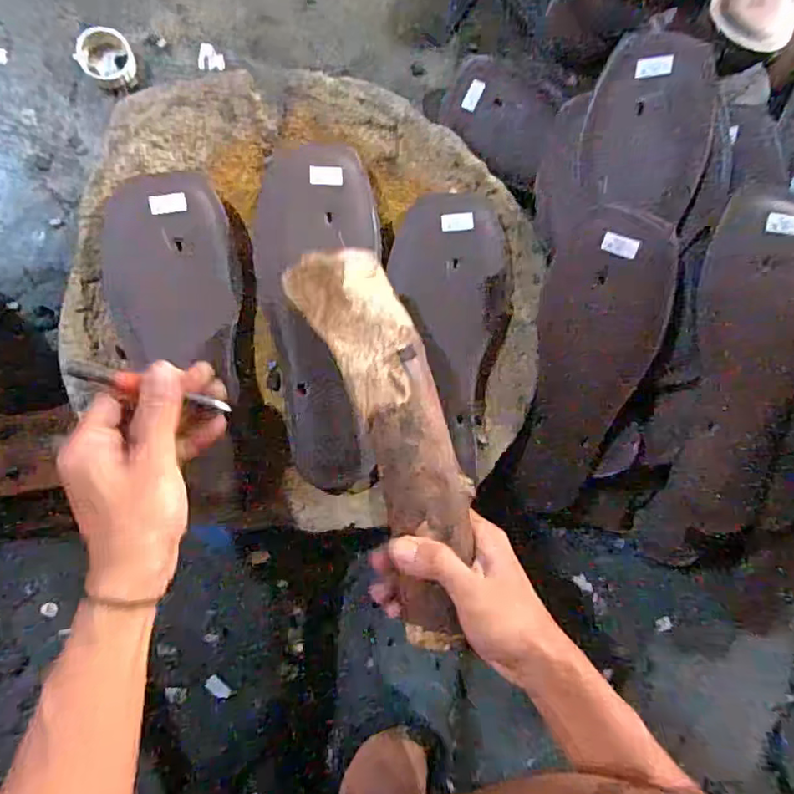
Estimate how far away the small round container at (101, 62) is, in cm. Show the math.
Edges: (72, 57), (135, 57)
Physical span ≈ 5.2 cm
Apparent span = 135 − 72 = 63 px
Focal length ≈ 590 px
Distance from the camera = focal length × physical span / apparent span = 590 × 5.2 / 63 = 48.7 cm
